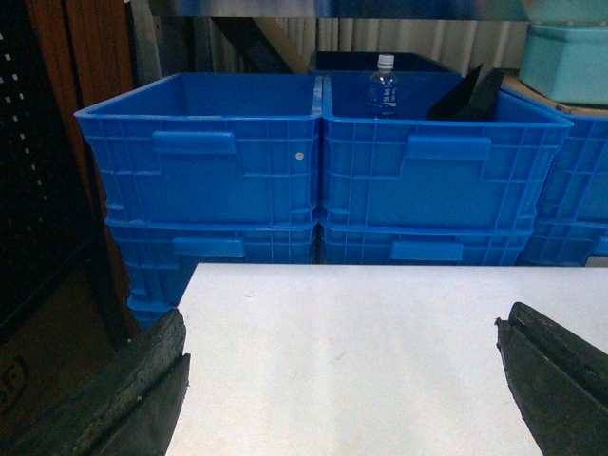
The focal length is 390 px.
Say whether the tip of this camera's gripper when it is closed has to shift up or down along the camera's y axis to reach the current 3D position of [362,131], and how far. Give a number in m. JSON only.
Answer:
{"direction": "up", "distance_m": 0.157}

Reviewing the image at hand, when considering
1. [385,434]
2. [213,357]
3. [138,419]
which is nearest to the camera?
[138,419]

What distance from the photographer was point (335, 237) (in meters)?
0.571

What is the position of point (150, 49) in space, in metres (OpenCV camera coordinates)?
(-0.317, -0.369, 0.748)

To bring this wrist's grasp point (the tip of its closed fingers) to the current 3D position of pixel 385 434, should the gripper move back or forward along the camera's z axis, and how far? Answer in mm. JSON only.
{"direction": "forward", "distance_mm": 240}

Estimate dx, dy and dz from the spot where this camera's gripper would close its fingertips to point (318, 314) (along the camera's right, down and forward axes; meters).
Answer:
(-0.001, 0.073, 0.377)

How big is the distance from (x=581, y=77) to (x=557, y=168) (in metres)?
0.148

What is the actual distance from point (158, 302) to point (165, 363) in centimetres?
59.6

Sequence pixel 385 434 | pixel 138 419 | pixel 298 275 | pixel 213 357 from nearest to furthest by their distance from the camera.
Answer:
pixel 138 419
pixel 385 434
pixel 213 357
pixel 298 275

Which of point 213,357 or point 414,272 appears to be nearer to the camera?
point 213,357

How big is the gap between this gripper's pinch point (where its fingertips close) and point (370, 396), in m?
0.308

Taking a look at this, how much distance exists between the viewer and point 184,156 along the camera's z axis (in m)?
0.497

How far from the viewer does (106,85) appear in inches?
32.64

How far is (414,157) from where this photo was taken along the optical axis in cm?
48.6

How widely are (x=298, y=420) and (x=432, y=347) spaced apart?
0.174m

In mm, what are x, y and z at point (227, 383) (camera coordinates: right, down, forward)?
(-85, 147, 386)

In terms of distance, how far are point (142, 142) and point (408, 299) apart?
1.309ft

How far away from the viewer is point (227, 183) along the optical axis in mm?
518

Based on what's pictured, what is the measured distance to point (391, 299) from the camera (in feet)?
1.645

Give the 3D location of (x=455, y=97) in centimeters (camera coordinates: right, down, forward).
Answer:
(28.5, -28.1, 76.3)

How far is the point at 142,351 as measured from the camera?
3.28 inches

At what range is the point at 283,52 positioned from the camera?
129.2 cm

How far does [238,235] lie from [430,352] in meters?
0.303

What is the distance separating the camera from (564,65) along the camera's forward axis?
0.564 m

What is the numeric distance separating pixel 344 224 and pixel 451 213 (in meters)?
0.152

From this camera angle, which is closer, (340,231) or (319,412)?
(319,412)

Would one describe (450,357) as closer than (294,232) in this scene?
Yes
